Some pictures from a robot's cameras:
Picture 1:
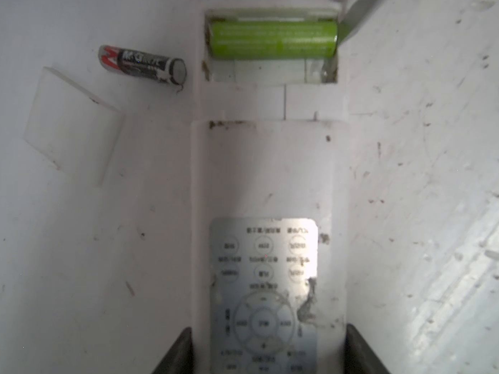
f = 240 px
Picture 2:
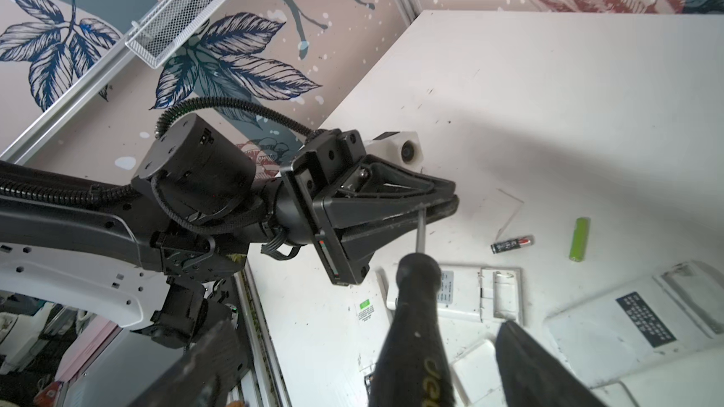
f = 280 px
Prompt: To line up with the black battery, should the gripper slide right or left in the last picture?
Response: right

